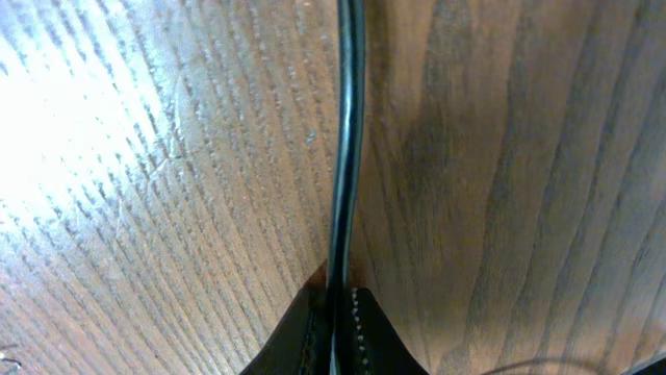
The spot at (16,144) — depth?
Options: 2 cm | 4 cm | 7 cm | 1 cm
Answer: 7 cm
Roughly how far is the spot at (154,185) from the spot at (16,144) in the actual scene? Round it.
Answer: 3 cm.
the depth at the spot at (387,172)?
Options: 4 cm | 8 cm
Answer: 8 cm
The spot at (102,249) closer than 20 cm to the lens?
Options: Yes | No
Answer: Yes
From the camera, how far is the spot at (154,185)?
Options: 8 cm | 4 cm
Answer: 8 cm
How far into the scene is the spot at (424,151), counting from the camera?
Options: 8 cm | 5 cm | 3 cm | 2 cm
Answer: 8 cm
